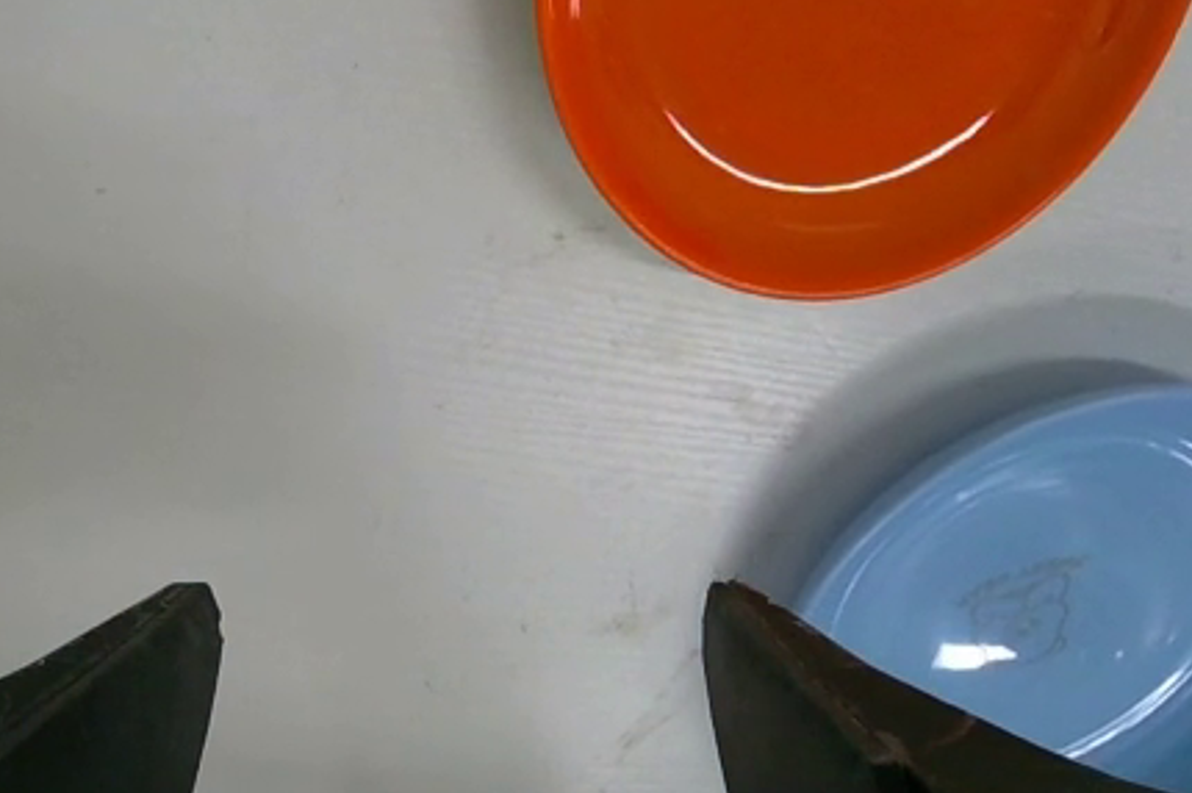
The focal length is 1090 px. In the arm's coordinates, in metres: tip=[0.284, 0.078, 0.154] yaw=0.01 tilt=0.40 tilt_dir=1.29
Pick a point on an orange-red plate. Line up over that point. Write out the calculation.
Orange-red plate: at (849, 34)
Spot straight below the gripper: (403, 281)
Gap right in the picture ≈ 0.106 m
Gap up in the picture ≈ 0.057 m
Picture right, in the arm's axes = (cos(yaw), sin(yaw)) = (cos(0.01), sin(0.01)) = (1.000, 0.010)
Picture up, in the arm's axes = (-sin(yaw), cos(yaw)) = (-0.010, 1.000)
Move = gap right * picture right + gap up * picture up = 0.106 * (1.000, 0.010) + 0.057 * (-0.010, 1.000) = (0.105, 0.058) m
Goal = tip + move = (0.284, 0.078) + (0.105, 0.058) = (0.389, 0.136) m
Distance to move = sqrt(0.105^2 + 0.058^2) = 0.120 m
Lined up before moving (within 0.02 m)? 0.120 >= 0.02, so no
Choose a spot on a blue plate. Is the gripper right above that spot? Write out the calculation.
Blue plate: at (1126, 575)
Spot straight below the gripper: (403, 281)
Gap right in the picture ≈ 0.230 m
Gap up in the picture ≈ -0.109 m
Picture right, in the arm's axes = (cos(yaw), sin(yaw)) = (cos(0.01), sin(0.01)) = (1.000, 0.010)
Picture up, in the arm's axes = (-sin(yaw), cos(yaw)) = (-0.010, 1.000)
Move = gap right * picture right + gap up * picture up = 0.230 * (1.000, 0.010) + (-0.109) * (-0.010, 1.000) = (0.231, -0.107) m
Goal = tip + move = (0.284, 0.078) + (0.231, -0.107) = (0.515, -0.029) m
Distance to move = sqrt(0.231^2 + (-0.107)^2) = 0.255 m
Lined up (within 0.02 m)? 0.255 >= 0.02, so no
